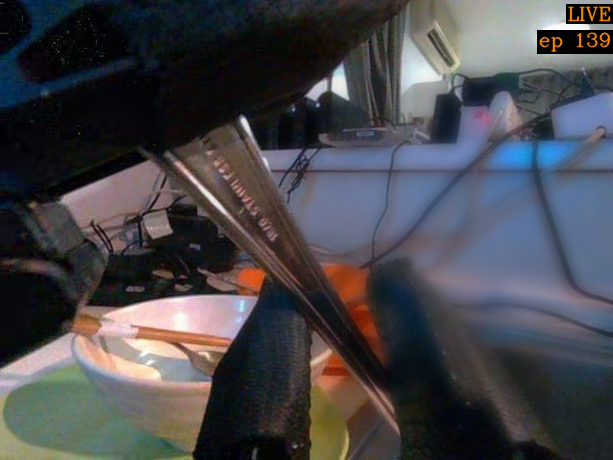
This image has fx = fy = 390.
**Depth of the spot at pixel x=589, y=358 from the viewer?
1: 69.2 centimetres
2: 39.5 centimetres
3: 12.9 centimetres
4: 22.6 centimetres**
2

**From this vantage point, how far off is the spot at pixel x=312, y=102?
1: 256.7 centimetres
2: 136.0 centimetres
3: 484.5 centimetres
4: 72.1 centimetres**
4

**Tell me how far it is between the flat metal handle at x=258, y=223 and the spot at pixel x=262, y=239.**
0.3 centimetres

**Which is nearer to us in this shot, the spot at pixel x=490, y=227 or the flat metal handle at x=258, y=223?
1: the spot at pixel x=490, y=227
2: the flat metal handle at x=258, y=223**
2

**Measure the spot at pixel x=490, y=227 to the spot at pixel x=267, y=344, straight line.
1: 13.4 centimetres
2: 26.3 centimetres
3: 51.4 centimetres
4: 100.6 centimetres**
3

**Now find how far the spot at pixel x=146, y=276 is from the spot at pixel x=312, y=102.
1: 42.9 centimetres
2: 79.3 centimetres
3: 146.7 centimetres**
1

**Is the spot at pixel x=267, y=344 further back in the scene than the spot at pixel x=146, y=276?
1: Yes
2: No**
2

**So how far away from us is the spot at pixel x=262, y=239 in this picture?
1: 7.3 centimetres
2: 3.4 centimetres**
1

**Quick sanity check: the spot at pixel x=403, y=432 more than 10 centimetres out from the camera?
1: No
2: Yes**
1

